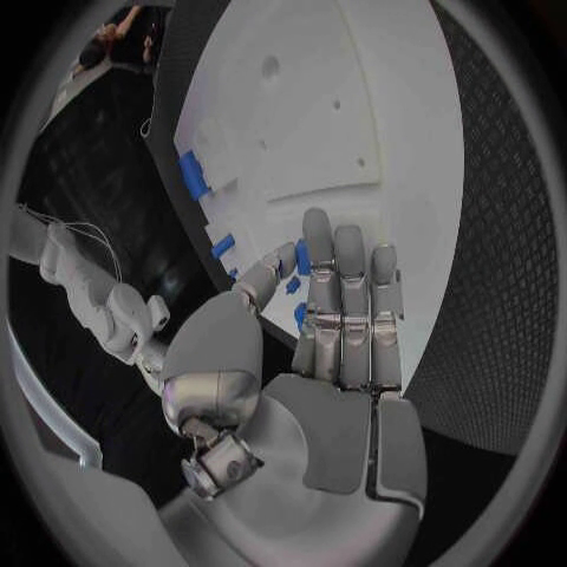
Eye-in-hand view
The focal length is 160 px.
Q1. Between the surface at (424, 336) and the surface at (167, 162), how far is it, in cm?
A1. 59

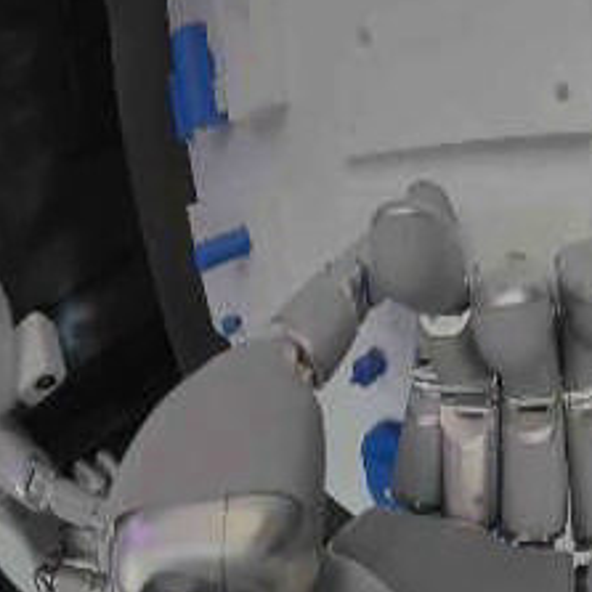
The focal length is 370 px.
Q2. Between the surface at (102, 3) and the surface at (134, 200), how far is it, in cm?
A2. 29

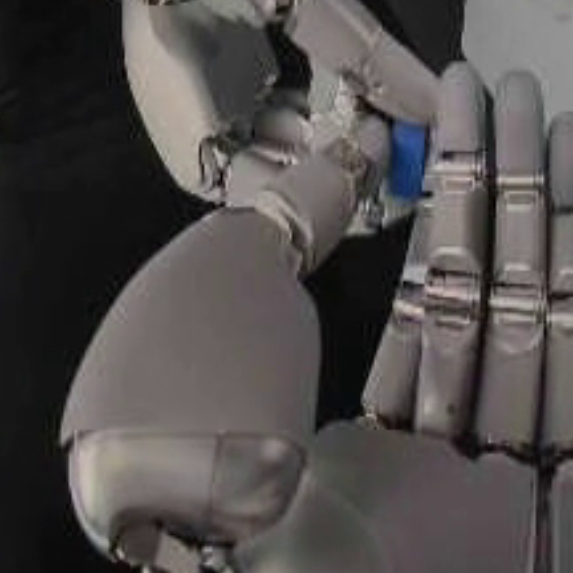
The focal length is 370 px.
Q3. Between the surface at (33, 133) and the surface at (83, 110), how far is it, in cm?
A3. 30

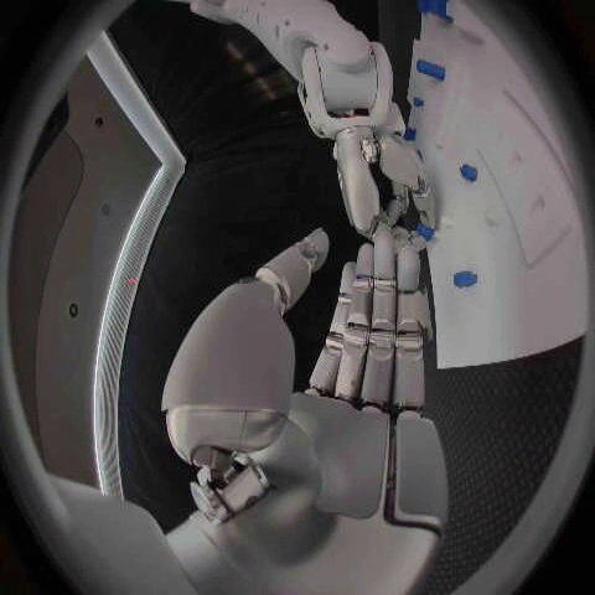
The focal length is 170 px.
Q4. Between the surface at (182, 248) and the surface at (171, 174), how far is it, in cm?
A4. 84

